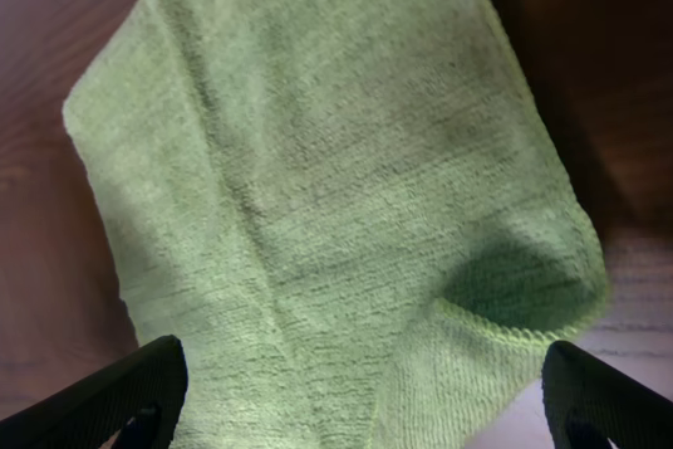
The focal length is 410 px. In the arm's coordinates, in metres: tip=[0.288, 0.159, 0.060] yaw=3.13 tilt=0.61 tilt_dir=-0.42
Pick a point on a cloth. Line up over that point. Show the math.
Cloth: at (354, 243)
Where the gripper would land: (459, 286)
Offset right in the image ≈ -0.048 m
Offset up in the image ≈ 0.009 m
Image right, in the arm's axes = (cos(yaw), sin(yaw)) = (cos(3.13), sin(3.13)) = (-1.000, 0.012)
Image up, in the arm's axes = (-sin(yaw), cos(yaw)) = (-0.012, -1.000)
Move = offset right × image right + offset up × image up = -0.048 × (-1.000, 0.012) + 0.009 × (-0.012, -1.000) = (0.048, -0.010) m
New position = tip + move = (0.288, 0.159) + (0.048, -0.010) = (0.336, 0.149) m
Length of the move = √(0.048² + (-0.010)²) = 0.049 m
Lined up to begin with (within 0.02 m)? 0.049 ≥ 0.02, so no
